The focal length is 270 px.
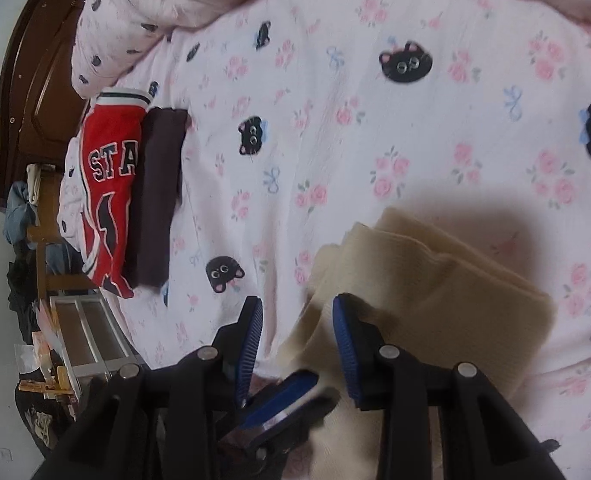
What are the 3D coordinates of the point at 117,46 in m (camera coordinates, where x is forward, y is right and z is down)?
(0.342, -0.364, -0.392)

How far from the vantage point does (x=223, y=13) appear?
0.25 meters

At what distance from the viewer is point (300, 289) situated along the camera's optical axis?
0.17 metres

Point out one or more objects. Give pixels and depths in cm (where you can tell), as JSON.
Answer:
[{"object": "wooden headboard", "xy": [31, 73]}, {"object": "dark folded garment", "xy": [158, 194], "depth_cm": 24.8}, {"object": "folded cream knit garment", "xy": [428, 284], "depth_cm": 10.5}, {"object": "pink cat-print bedsheet", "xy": [389, 125], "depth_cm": 13.7}, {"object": "folded red jersey", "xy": [109, 185], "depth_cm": 23.0}]

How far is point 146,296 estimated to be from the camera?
293 millimetres

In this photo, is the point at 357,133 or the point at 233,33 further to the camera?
the point at 233,33

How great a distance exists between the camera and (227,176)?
0.22 meters

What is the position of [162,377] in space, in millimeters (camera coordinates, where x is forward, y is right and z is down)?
(72, -44, 46)

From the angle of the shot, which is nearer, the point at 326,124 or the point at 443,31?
the point at 443,31

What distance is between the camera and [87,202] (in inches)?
10.04

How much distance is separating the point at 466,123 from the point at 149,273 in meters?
0.30

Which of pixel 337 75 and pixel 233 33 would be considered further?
pixel 233 33

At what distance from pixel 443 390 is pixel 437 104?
13.6cm

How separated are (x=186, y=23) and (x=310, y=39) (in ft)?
0.85

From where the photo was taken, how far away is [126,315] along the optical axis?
1.133 ft

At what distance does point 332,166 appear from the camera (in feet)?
0.53

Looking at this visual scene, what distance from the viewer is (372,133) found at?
0.473 ft

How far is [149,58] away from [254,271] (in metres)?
0.48
